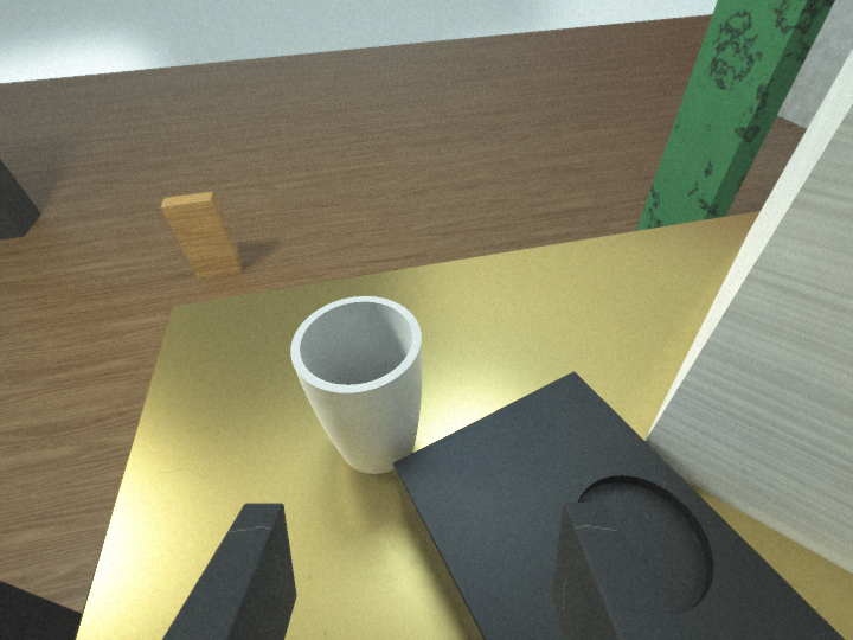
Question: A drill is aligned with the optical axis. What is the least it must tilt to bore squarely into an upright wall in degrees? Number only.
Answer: 45

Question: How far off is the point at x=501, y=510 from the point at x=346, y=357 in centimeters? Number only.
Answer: 8.6

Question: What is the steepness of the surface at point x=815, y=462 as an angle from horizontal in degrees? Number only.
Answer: 90

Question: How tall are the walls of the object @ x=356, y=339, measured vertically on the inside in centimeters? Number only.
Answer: 6.0

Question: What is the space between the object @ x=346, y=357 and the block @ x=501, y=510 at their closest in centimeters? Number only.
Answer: 0.7

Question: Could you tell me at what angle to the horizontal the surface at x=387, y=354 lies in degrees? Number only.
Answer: 86

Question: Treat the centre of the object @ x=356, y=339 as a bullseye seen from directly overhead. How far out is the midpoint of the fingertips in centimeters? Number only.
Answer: 8.3

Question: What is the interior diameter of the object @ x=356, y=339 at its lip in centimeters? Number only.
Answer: 4.0

